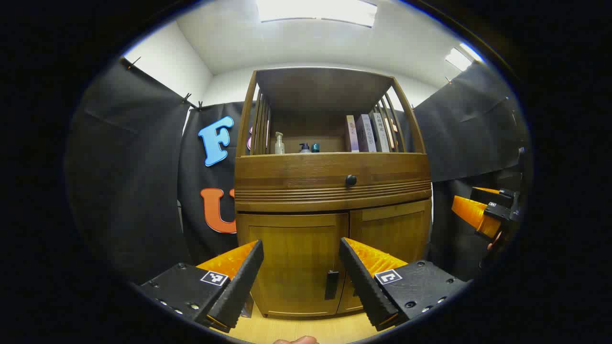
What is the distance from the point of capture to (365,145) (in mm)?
596

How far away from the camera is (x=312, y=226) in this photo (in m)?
0.32

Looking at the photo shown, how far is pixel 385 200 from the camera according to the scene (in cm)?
33.5

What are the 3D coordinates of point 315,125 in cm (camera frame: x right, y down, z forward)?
(5.5, -27.7, 75.2)

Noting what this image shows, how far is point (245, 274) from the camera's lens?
0.275 feet

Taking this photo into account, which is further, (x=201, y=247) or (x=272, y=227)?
(x=201, y=247)

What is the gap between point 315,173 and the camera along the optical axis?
0.34m

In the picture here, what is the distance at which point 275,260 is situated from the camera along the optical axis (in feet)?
1.02

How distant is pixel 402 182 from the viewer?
1.137 ft

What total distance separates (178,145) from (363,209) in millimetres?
935

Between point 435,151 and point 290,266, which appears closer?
point 290,266

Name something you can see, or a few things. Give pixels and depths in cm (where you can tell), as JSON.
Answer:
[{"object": "big wooden shoe cabinet", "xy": [330, 191], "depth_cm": 33.8}, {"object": "pale wooden floor", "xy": [296, 327]}]

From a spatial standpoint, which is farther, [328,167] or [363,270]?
[328,167]

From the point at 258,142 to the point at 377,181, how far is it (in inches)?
16.93

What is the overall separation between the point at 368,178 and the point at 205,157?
84.4 centimetres

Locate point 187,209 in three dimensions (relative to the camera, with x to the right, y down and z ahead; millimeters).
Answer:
(-661, 239, 655)

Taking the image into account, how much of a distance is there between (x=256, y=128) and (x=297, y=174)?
0.28 meters

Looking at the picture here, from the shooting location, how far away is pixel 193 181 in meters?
0.69
